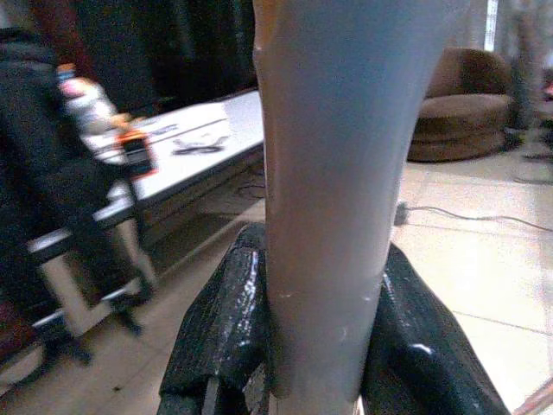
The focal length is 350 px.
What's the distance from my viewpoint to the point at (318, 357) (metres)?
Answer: I'd estimate 0.063 metres.
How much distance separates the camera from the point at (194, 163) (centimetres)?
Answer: The depth is 73.7 centimetres.
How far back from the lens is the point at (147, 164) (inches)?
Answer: Depth: 28.0 inches.
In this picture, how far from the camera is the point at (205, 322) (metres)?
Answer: 0.060 metres.
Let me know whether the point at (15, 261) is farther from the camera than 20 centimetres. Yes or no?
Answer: Yes
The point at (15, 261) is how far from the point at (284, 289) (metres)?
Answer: I get 0.463 metres.
